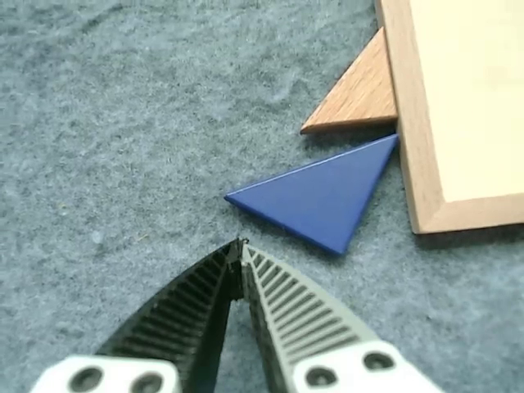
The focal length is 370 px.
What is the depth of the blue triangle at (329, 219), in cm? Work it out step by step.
Physical size ≈ 3.3 cm
Edges: (310, 164), (341, 252)
Size in pixels = √((341 − 310)² + (252 − 164)²) = 93 px
Distance = focal length × physical size ÷ size in pixels = 370 × 3.3 ÷ 93 = 13.1 cm
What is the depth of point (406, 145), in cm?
13.1
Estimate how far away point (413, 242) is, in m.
0.132
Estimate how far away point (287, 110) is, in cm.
14.3
